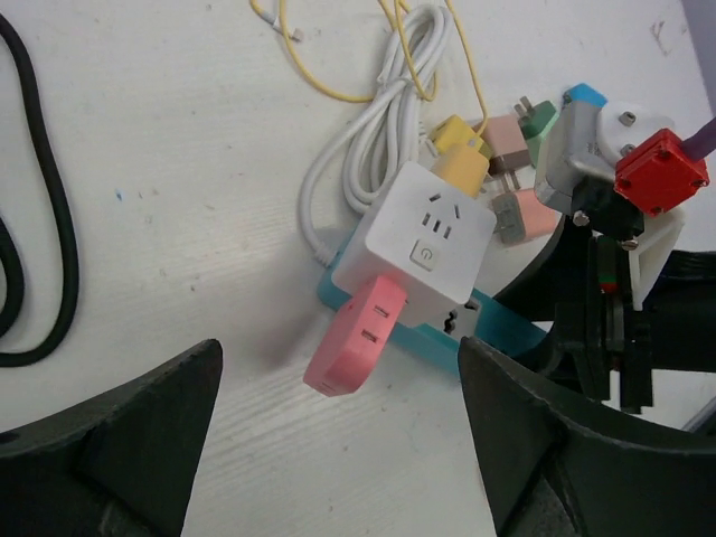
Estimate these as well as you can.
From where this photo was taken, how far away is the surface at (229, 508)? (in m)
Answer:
0.24 meters
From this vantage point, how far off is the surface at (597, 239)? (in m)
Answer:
0.20 meters
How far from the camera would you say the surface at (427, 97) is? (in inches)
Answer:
13 inches
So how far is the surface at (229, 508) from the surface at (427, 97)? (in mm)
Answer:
304 millimeters
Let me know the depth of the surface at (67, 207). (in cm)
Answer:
22 centimeters
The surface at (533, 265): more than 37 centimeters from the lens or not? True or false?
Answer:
false
